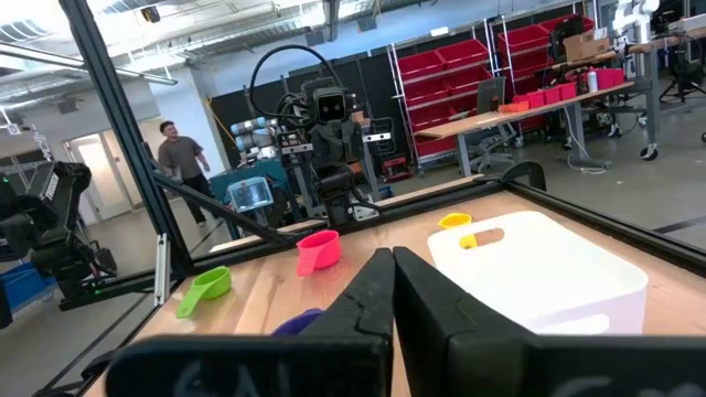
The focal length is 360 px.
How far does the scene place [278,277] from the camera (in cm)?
63.5

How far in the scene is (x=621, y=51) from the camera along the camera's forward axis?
3008 millimetres

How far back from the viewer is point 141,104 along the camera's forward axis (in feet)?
15.408

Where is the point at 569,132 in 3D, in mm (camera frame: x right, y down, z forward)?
(2117, -671, 3495)

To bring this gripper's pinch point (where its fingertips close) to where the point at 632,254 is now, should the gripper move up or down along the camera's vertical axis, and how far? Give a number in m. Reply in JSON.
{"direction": "down", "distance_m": 0.043}

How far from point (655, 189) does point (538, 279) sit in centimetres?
277.3

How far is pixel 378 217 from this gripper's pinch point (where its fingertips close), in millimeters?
650

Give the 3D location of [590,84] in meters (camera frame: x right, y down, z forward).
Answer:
(2.024, -1.000, 3.039)

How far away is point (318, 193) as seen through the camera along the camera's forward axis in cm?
74.6

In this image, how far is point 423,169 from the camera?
4353 mm

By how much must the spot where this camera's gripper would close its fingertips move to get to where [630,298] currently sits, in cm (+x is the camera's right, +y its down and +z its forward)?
(18.2, 4.9, 13.9)

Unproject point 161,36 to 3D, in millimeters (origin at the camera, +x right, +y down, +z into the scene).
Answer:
(-2276, -1941, 4196)

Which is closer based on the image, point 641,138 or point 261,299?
point 261,299

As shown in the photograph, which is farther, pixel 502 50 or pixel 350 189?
pixel 502 50

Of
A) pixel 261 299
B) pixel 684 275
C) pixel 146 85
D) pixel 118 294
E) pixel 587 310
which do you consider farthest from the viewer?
pixel 146 85

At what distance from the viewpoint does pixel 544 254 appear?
41.3 cm

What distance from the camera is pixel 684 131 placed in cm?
338.8

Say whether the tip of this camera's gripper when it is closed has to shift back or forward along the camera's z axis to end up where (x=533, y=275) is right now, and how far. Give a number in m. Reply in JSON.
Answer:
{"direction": "forward", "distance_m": 0.312}

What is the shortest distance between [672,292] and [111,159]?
5239 millimetres

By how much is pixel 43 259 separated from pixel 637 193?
10.313ft

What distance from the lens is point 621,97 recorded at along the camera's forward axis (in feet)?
11.646

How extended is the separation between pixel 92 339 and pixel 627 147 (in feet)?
16.079

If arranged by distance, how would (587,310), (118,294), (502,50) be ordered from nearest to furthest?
(587,310), (118,294), (502,50)

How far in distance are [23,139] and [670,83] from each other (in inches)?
256.59

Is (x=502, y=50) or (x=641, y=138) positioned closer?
(x=641, y=138)

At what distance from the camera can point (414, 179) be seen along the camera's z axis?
415.9 centimetres

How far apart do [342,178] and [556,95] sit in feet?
10.082
